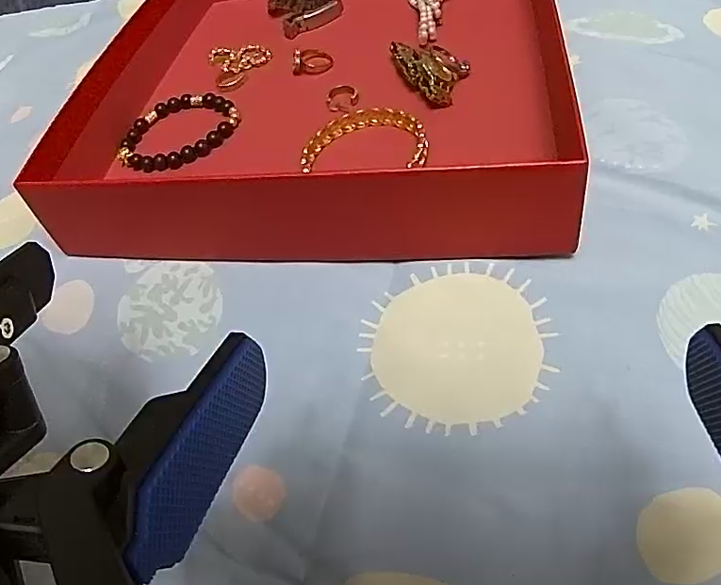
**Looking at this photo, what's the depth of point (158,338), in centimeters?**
22.9 cm

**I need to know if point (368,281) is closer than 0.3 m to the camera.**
yes

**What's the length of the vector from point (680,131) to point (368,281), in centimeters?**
16.3 cm

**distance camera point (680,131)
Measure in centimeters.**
23.7 cm

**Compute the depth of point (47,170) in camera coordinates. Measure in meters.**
0.246 m

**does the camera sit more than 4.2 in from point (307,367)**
yes

